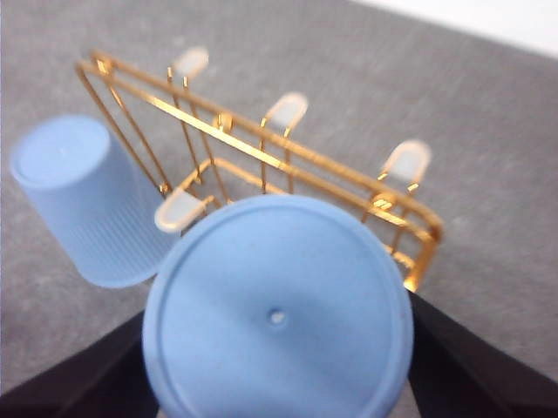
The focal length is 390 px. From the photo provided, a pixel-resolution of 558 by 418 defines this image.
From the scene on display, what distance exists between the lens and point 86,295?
1.100 feet

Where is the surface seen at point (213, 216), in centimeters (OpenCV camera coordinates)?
(-1.7, 0.2, 8.9)

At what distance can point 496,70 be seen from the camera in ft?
1.47

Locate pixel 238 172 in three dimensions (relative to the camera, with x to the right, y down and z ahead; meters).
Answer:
(-0.048, -0.035, 0.394)

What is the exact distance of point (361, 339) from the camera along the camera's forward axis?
8.0 cm

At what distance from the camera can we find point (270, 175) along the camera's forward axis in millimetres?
390

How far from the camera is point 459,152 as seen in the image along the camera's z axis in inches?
15.39

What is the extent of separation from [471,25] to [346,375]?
53.2 centimetres

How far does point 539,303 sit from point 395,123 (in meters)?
0.21

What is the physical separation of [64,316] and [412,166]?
297 millimetres

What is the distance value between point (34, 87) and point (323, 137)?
36.1cm

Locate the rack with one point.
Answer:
[289,158]

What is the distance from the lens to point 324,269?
0.274 feet

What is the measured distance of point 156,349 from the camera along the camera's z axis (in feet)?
0.26

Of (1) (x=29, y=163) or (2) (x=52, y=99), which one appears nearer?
(1) (x=29, y=163)

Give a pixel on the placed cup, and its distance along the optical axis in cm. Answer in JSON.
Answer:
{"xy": [84, 199], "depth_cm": 22.2}

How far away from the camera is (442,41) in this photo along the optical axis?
0.48 meters

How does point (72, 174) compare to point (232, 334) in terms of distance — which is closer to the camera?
point (232, 334)

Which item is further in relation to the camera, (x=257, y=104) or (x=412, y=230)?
(x=257, y=104)
